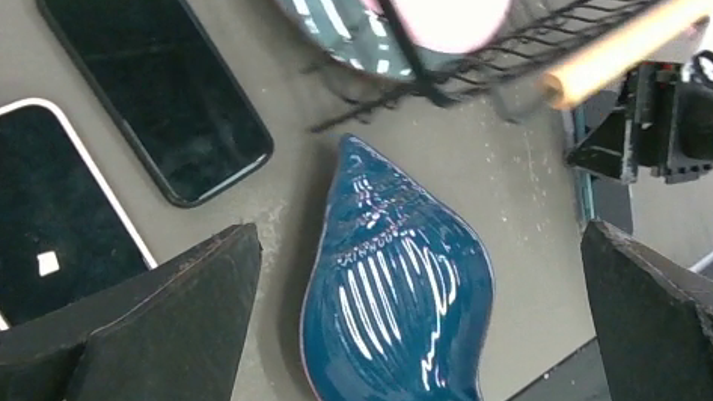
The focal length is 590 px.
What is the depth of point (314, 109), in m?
0.42
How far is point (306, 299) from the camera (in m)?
0.36
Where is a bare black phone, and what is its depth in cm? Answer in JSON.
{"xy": [116, 11], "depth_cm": 34.2}
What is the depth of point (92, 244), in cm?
31.2
